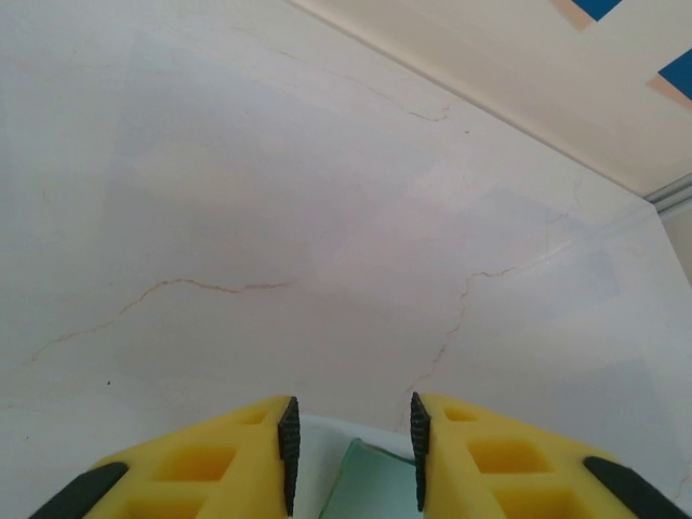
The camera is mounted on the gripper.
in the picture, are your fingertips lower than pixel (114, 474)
No.
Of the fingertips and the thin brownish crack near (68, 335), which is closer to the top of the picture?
The thin brownish crack near (68, 335) is closer to the top edge than the fingertips.
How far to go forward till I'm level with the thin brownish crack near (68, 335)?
Still 82 millimetres.
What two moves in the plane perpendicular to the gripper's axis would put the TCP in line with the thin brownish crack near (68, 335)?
It's 125 millimetres left and 39 millimetres down.
